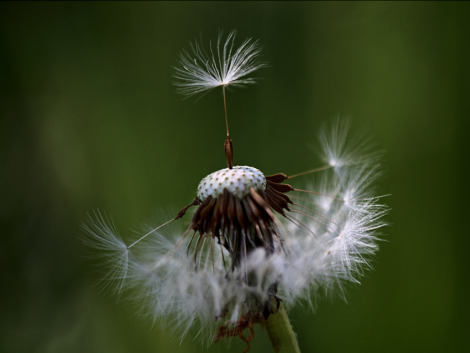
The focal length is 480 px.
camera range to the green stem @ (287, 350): 53mm
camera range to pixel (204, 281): 57mm
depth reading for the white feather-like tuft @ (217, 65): 66mm
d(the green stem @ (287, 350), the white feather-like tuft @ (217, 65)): 38mm
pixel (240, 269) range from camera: 54mm
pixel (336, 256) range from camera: 60mm
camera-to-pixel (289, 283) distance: 56mm
